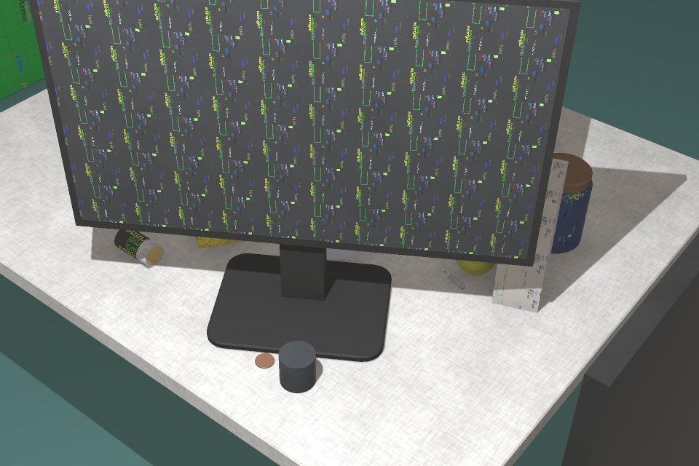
Is the battery seen at x=139, y=247 in front of the cylinder seen at x=297, y=366, as seen from the camera? Return a boolean.
Answer: false
Is the plug seen at x=454, y=279 in front of the monitor seen at x=311, y=141, as seen from the camera? Return a boolean.
Answer: false
Is the point at x=389, y=51 in front of the point at x=474, y=251, as seen from the camera? Return a boolean.
Answer: true
Is the point at x=92, y=266 in front of the point at x=83, y=29, as seen from the camera? Return a boolean.
Answer: false
Is the point at x=261, y=355 in front of the point at x=181, y=17, as seen from the camera? Return a boolean.
Answer: false
How far away from the viewer does the point at x=430, y=58 sit? Reply in plain English.
Answer: The range from the camera to the point at x=430, y=58 is 102.2 cm.
